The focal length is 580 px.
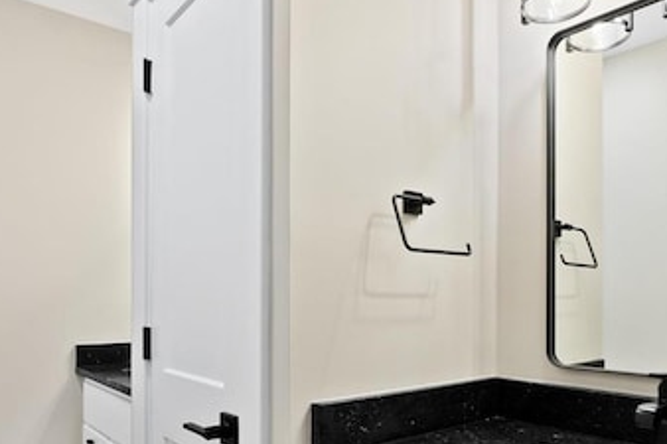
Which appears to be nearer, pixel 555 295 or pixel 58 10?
pixel 555 295

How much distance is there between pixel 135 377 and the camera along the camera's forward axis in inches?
68.6

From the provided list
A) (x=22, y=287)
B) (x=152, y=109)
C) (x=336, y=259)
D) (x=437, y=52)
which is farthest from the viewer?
(x=22, y=287)

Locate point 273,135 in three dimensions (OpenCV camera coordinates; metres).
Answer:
(-0.11, -0.16, 1.17)

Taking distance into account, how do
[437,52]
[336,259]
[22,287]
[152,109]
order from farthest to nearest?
[22,287], [152,109], [437,52], [336,259]

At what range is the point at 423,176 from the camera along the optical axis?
1.33 meters

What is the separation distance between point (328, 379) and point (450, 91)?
76 centimetres

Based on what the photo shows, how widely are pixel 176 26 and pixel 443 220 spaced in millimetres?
883

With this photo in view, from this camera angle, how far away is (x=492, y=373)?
56.4 inches

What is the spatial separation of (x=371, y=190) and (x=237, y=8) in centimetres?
48

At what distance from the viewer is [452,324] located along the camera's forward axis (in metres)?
1.36

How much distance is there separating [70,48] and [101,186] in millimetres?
599

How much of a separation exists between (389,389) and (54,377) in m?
1.92

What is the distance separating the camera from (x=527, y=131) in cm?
145

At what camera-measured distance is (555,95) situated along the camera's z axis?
4.61ft

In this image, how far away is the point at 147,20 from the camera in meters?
1.84

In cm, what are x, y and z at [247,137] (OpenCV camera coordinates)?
(-17, -17, 124)

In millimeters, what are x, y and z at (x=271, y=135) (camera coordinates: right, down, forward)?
(-113, -161, 1170)

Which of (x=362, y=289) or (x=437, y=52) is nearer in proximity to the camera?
(x=362, y=289)

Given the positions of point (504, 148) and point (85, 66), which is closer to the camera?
point (504, 148)

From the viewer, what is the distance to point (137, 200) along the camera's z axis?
1804 millimetres

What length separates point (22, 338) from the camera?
2.52 meters

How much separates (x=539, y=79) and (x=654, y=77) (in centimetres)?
27
